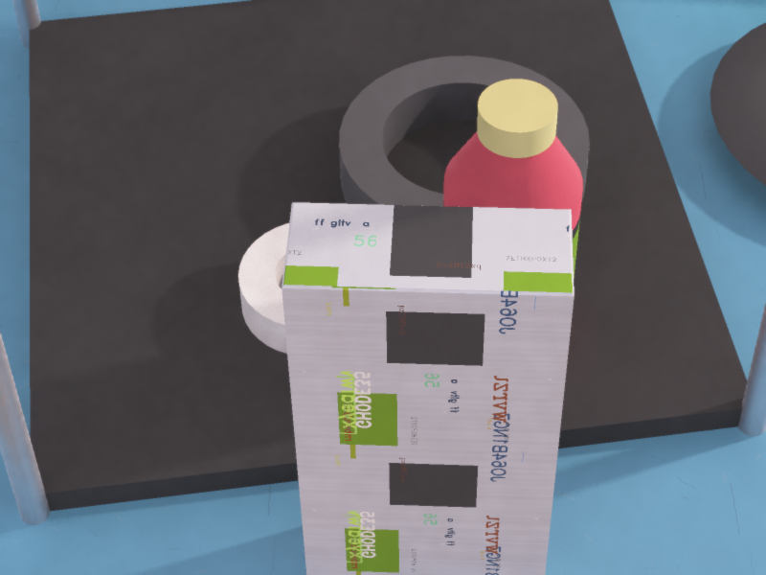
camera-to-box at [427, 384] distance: 55.9 centimetres.
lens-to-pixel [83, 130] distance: 82.7 centimetres.
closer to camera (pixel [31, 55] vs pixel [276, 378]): Pixel [276, 378].
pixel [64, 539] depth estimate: 68.4 centimetres.
